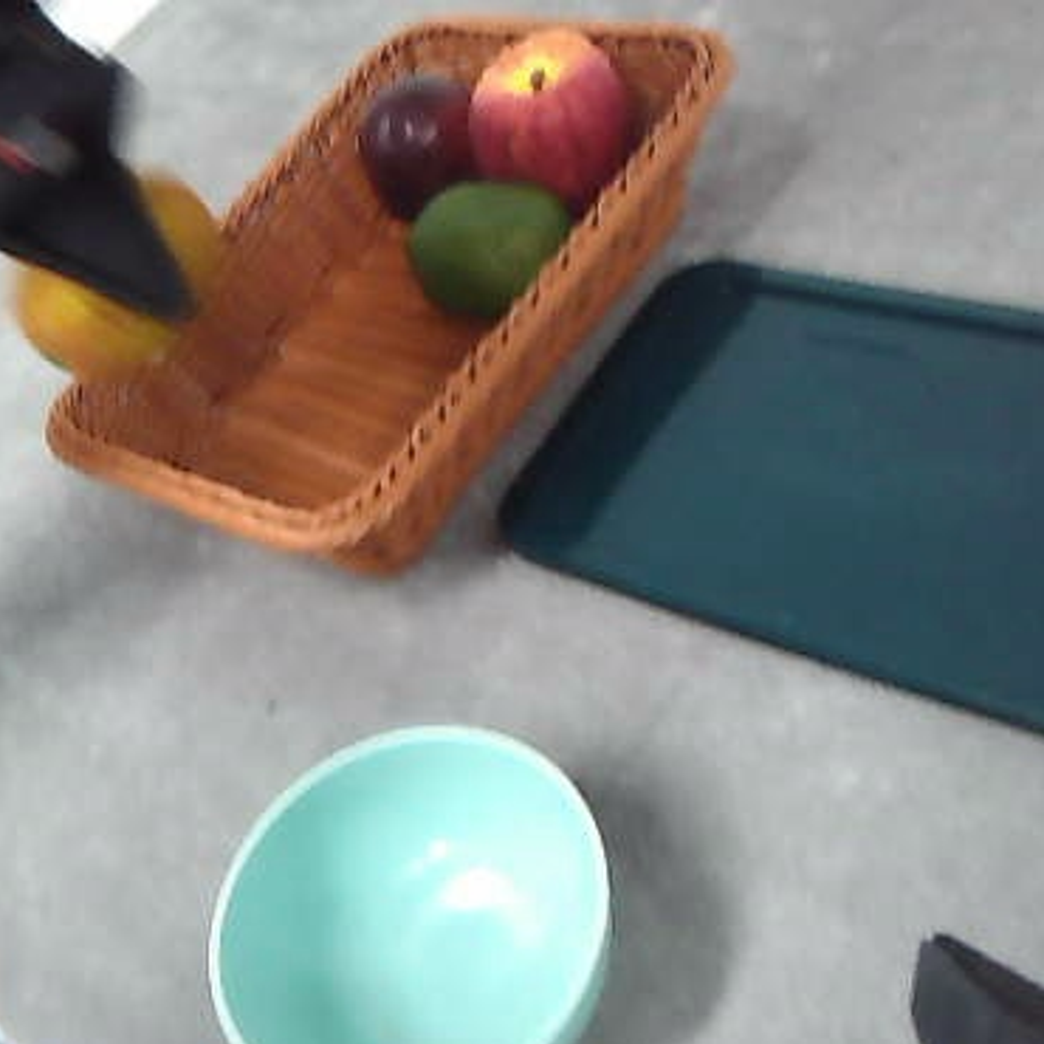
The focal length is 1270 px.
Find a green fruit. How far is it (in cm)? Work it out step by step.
Pixel: (486, 238)
Edge pixels: (431, 301), (528, 184)
Size in pixels = √((528 - 431)² + (301 - 184)²) = 152 px
True size ≈ 6.1 cm
Depth = focal length × true size / size in pixels = 1270 × 6.1 / 152 = 51.0 cm
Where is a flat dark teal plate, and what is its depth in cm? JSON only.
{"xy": [932, 481], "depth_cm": 44.0}
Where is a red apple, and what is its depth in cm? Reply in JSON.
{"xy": [543, 97], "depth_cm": 51.7}
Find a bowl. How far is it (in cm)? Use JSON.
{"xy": [410, 904], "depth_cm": 42.3}
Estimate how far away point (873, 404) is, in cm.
46.7
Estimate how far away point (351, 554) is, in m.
0.480
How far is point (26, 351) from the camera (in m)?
0.689
